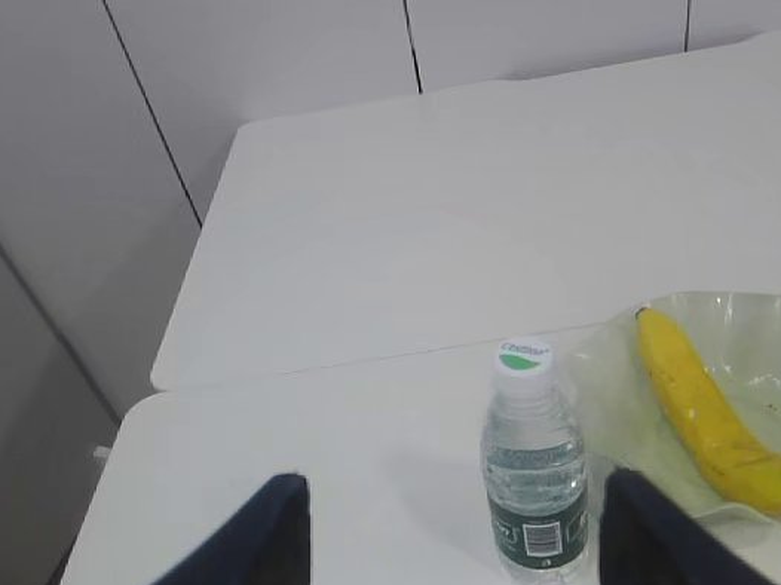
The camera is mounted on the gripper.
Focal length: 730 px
Operator: I need the width of the bottle at pixel (535, 468).
Robot: About 6 centimetres.
